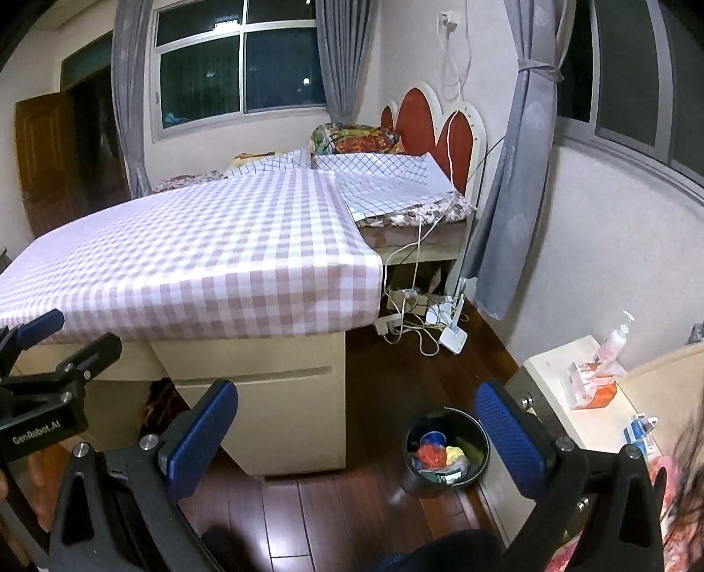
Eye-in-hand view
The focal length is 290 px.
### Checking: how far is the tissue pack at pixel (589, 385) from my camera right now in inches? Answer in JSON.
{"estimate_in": 16.1}

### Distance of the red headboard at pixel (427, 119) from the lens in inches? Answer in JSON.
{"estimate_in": 54.5}

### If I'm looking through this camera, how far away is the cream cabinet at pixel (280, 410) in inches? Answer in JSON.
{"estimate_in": 18.4}

